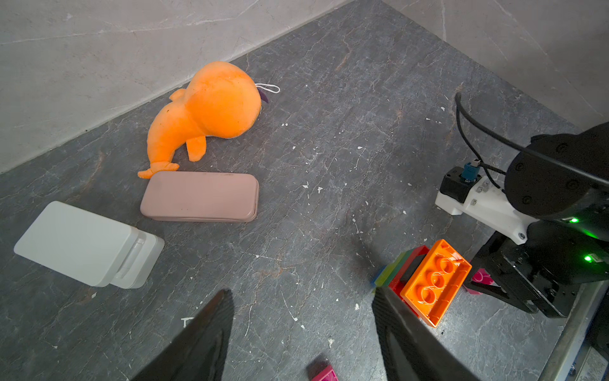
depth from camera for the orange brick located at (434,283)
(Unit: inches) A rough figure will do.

The camera is 7 in from the orange brick located at (434,283).

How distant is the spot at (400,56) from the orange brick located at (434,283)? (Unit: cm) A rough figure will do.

Looks like 49 cm.

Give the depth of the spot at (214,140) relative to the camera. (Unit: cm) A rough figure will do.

Close to 39 cm.

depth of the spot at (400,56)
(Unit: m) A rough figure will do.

It's roughly 0.50 m from the lens.

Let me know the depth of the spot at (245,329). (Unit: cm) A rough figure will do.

About 27 cm from the camera.

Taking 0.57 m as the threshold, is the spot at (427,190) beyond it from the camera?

Nope.

